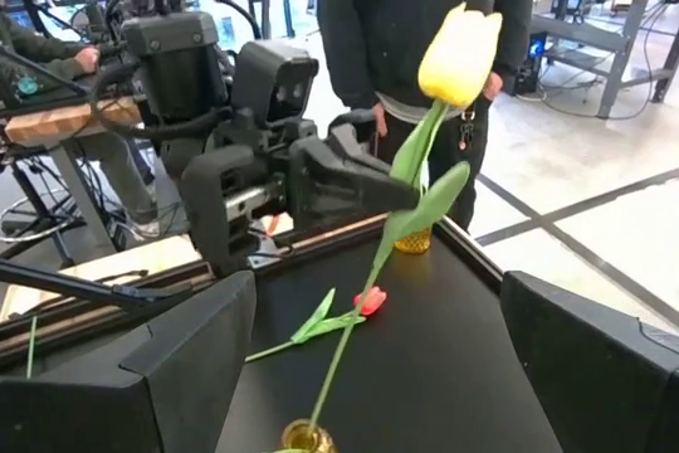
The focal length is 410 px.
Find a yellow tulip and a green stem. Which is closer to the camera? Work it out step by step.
Yellow tulip: at (459, 55), depth ~ 19.8 cm
Green stem: at (286, 345), depth ~ 56.4 cm
Depths: 19.8 < 56.4
Answer: yellow tulip
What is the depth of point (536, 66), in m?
3.375
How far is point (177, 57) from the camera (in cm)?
26.7
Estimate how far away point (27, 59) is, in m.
1.400
